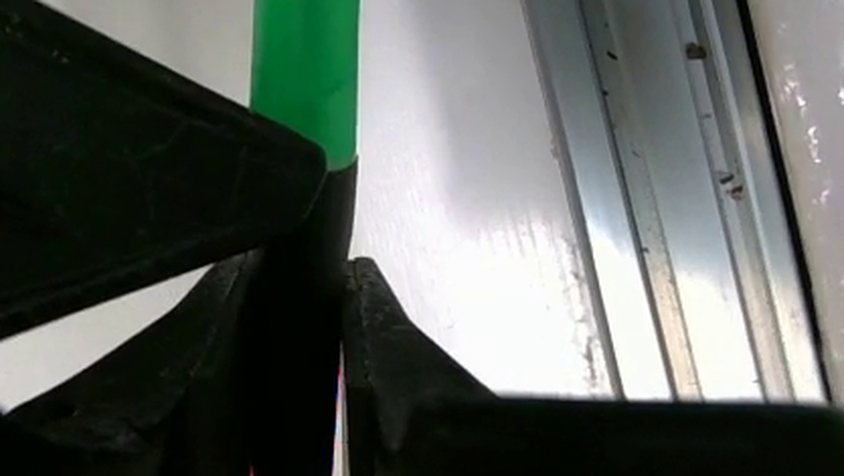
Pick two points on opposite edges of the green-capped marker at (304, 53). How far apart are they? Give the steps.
Actual size ~ 1.5 cm
Edges: (253, 52), (356, 55)
Size in pixels = sqrt((356 - 253)**2 + (55 - 52)**2) = 103 px
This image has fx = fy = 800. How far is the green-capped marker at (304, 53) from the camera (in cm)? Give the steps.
Depth = focal length * actual size / size in pixels = 800 * 1.5 / 103 = 11.7 cm
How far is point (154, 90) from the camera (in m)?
0.095
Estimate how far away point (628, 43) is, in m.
0.260
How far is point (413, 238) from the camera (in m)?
0.291
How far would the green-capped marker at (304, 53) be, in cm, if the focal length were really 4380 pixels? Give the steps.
Depth = focal length * actual size / size in pixels = 4380 * 1.5 / 103 = 63.8 cm
